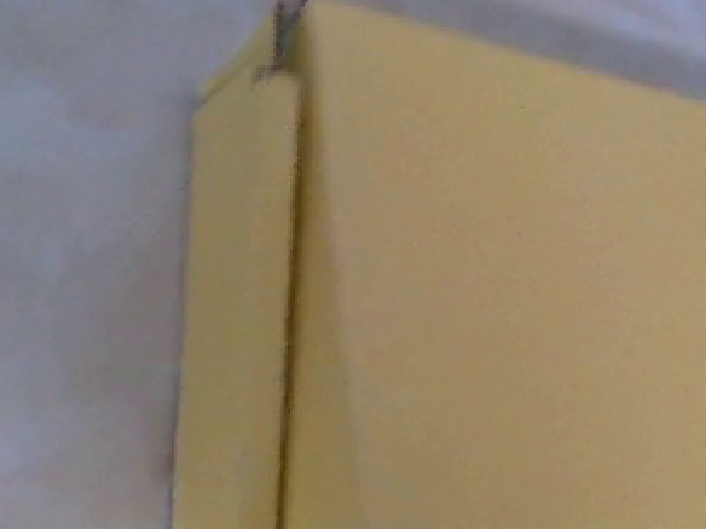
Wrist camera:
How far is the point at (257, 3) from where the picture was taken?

I'd estimate 160 mm.

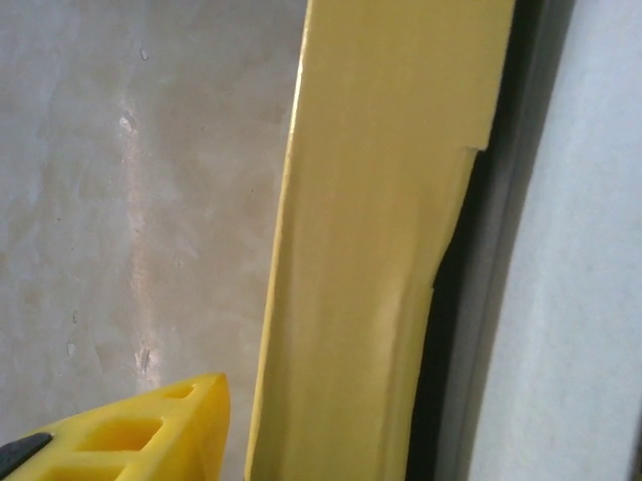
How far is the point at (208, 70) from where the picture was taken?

I'd estimate 194 mm.

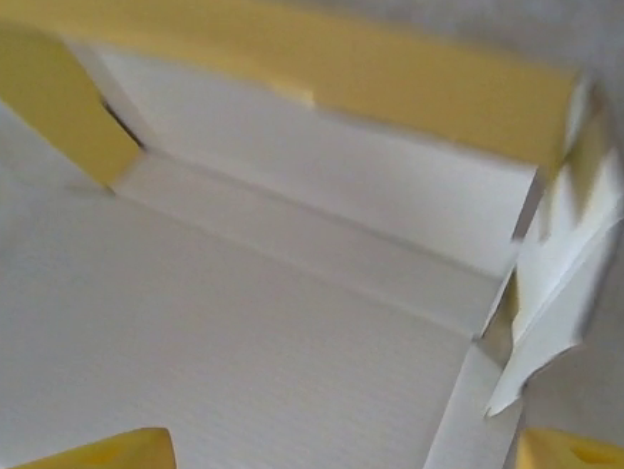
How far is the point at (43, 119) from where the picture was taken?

I'd estimate 239 mm.

